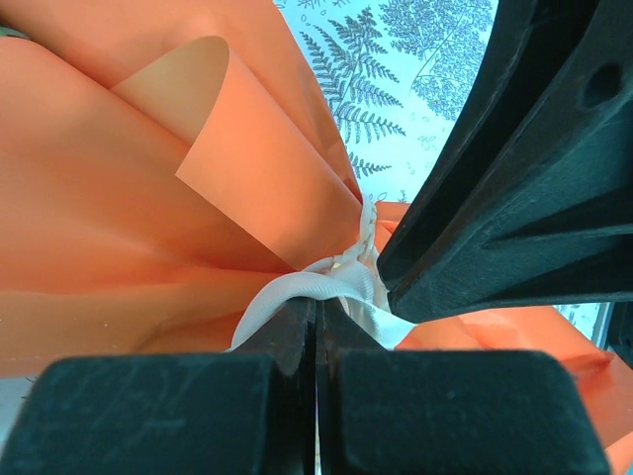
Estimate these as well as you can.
[request] is the spot at 280,260 behind the narrow cream-white translucent ribbon at 289,293 depth-wise
A: Yes
B: No
[reply] A
[request] The thin bright orange paper at 119,197: more than 20 cm from the lens or not?
A: Yes
B: No
[reply] B
[request] Checking: how far is the spot at 190,269 from my camera right now?
A: 29.7 cm
B: 13.7 cm
[reply] B
[request] does the spot at 380,59 sit further than 12 cm away from the lens
A: No
B: Yes
[reply] B
[request] The spot at 185,264 closer than 30 cm to the lens?
A: No
B: Yes
[reply] B
[request] please estimate depth for the spot at 272,174
A: 5.5 cm
B: 12.3 cm
C: 18.3 cm
D: 8.2 cm
[reply] B
[request] I'd like the distance from the camera to the spot at 427,51.
A: 54.2 cm
B: 28.5 cm
C: 103.1 cm
D: 15.0 cm
[reply] B
